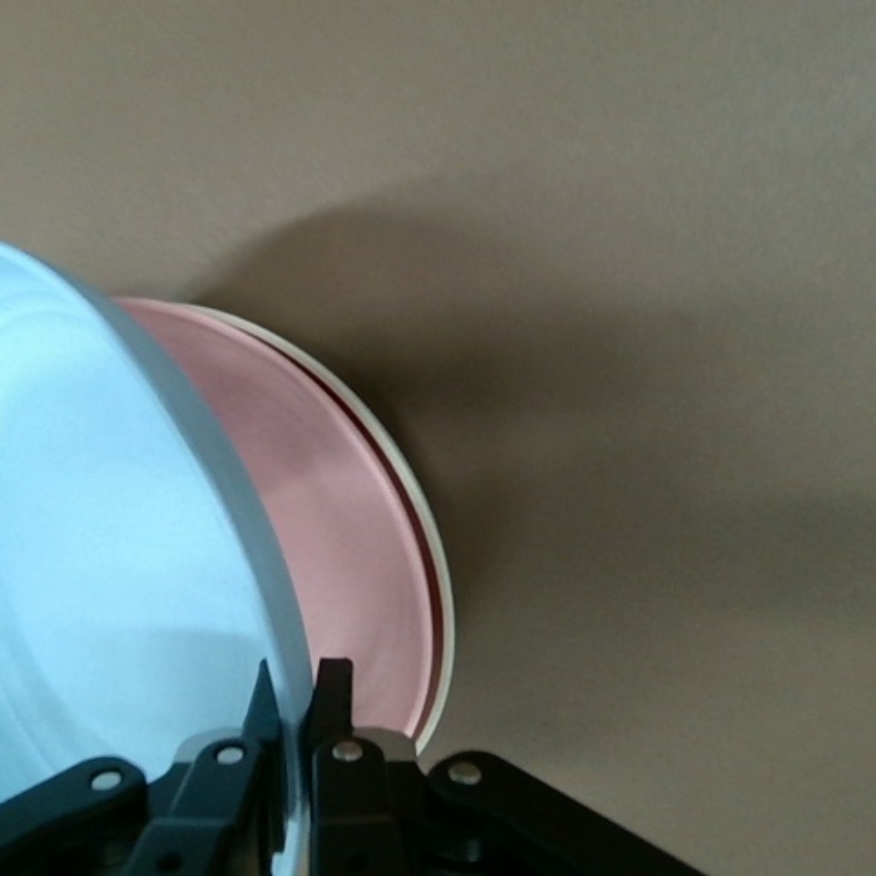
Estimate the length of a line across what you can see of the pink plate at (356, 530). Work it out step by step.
True size ≈ 13.9 cm
Edge pixels: (225, 314), (441, 710)
Size in the image = sqrt((441 - 225)^2 + (710 - 314)^2) = 451 px
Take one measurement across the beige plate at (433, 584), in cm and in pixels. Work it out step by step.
True size ≈ 13.9 cm
Edge pixels: (225, 314), (441, 709)
Size in the image = sqrt((441 - 225)^2 + (709 - 314)^2) = 450 px
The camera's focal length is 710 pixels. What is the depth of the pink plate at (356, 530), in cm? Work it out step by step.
Distance = focal length * true size / size in the image = 710 * 13.9 / 451 = 21.9 cm
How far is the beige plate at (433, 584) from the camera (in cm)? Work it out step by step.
Distance = focal length * true size / size in the image = 710 * 13.9 / 450 = 21.9 cm
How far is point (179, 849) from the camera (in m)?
0.087
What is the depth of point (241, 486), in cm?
13.9
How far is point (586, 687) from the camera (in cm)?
22.4
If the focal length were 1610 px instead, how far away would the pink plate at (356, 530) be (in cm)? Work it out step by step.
Distance = focal length * true size / size in the image = 1610 * 13.9 / 451 = 49.6 cm
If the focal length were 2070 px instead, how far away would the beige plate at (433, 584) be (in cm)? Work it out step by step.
Distance = focal length * true size / size in the image = 2070 * 13.9 / 450 = 63.9 cm
